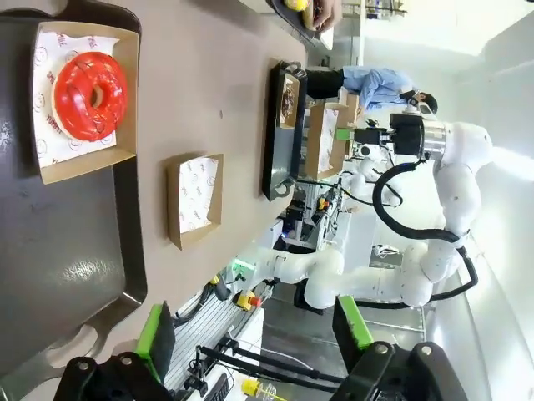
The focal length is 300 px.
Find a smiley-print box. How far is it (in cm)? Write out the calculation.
Location: (193, 175)
Edges: (195, 154), (195, 241)
Size in the image = 241 - 154 = 87 px
True size ~ 15.6 cm
Distance = focal length * true size / size in the image = 300 * 15.6 / 87 = 53.8 cm
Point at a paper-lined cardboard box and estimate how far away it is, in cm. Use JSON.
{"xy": [318, 110], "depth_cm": 55.3}
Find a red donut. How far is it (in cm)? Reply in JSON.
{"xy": [89, 96], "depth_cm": 24.5}
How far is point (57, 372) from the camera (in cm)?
26.5
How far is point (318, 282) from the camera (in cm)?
101.7
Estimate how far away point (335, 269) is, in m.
1.041
